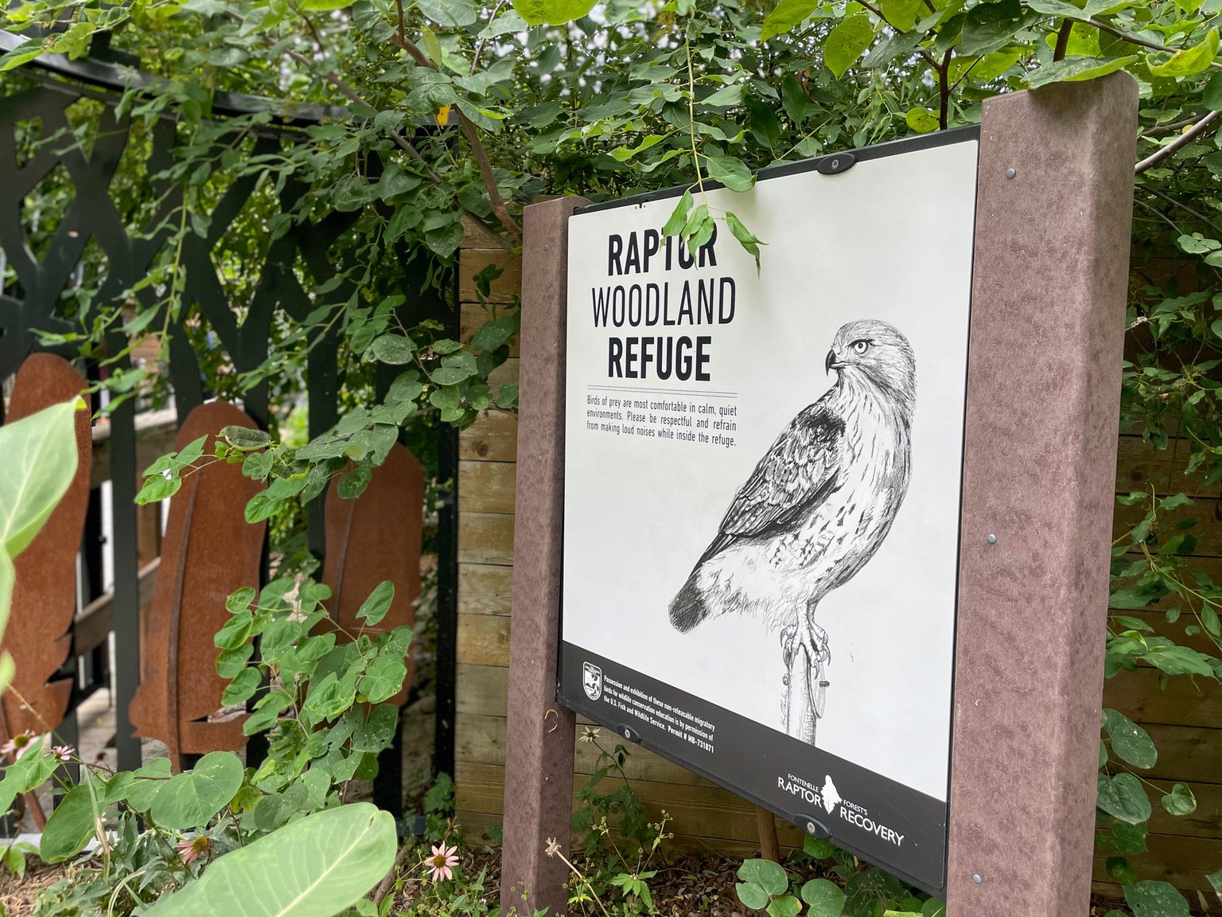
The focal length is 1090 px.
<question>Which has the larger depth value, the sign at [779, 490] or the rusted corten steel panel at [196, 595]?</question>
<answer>The rusted corten steel panel.</answer>
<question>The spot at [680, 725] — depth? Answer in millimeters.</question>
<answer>That's 1273 mm.</answer>
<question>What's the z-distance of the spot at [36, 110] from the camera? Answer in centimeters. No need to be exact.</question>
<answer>Roughly 209 cm from the viewpoint.</answer>
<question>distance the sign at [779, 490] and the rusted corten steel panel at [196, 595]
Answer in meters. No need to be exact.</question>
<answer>Straight line: 1.34 m.</answer>
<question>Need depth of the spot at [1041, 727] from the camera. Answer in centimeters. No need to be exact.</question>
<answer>Estimated at 93 cm.</answer>
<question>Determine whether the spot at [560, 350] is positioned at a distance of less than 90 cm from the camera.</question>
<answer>no</answer>
